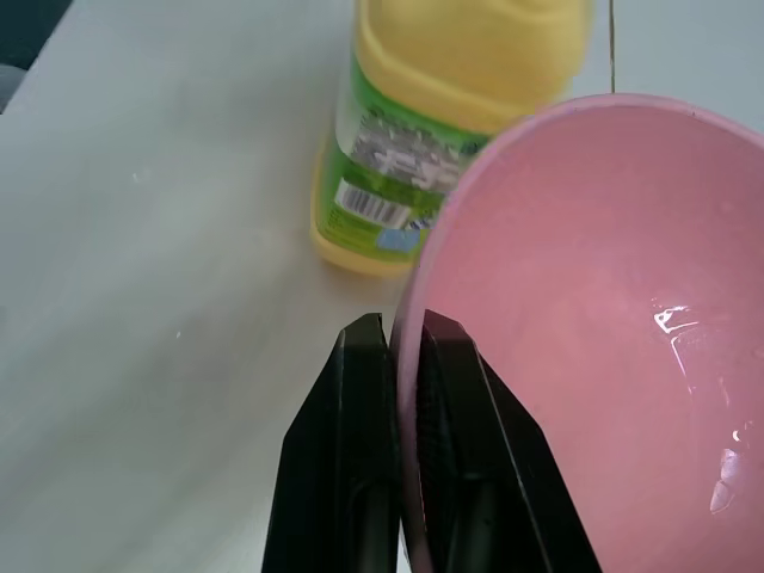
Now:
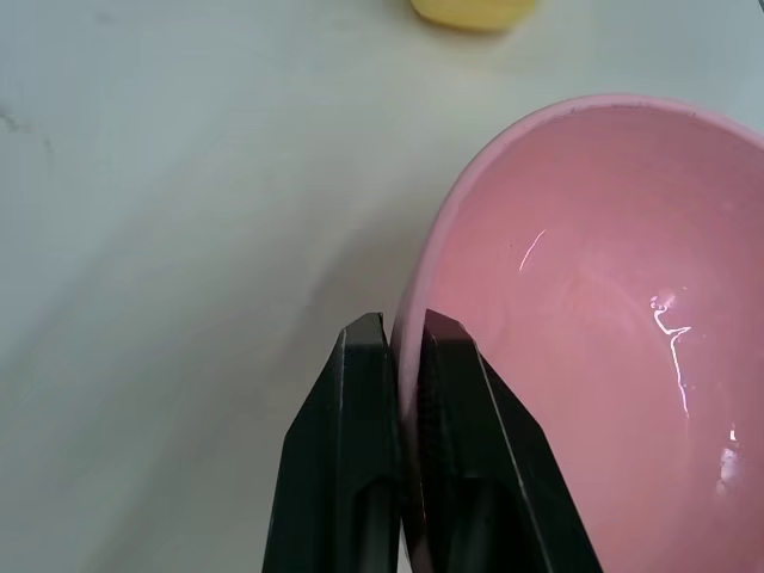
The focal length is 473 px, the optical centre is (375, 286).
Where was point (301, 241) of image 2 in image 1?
[196, 420]
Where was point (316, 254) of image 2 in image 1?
[204, 433]
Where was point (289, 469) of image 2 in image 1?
on the gripper
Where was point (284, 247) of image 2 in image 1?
[182, 423]
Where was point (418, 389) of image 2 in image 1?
on the gripper
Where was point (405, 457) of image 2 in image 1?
on the gripper
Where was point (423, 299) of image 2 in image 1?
moved
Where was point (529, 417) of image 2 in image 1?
on the gripper
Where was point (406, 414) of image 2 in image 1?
on the gripper
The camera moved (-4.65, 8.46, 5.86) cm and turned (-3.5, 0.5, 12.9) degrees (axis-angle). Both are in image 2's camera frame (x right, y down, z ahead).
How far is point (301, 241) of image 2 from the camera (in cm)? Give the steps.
In image 1: (196, 420)
Lens distortion: small
With the camera's turn undone = (196, 420) rotated by (3.5, -0.5, -12.9) degrees = (225, 426)
Shift in y = 426 − 241 = 185 px
Pixels from centre = 426 − 286 = 140 px
Depth = (focal length × move down − pixels from centre × move ahead) ÷ shift = (473 × 8.46 − 140 × 5.86) ÷ 185 = (4001.58 − 820.4) ÷ 185 = 3181.18 ÷ 185 = 17.2 cm
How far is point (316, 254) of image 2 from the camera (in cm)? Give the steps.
In image 1: (204, 433)
Lens distortion: small
With the camera's turn undone = (204, 433) rotated by (3.5, -0.5, -12.9) degrees = (236, 437)
Shift in y = 437 − 254 = 183 px
Pixels from centre = 437 − 286 = 151 px
Depth = (focal length × move down − pixels from centre × move ahead) ÷ shift = (473 × 8.46 − 151 × 5.86) ÷ 183 = (4001.58 − 884.86) ÷ 183 = 3116.72 ÷ 183 = 17.0 cm
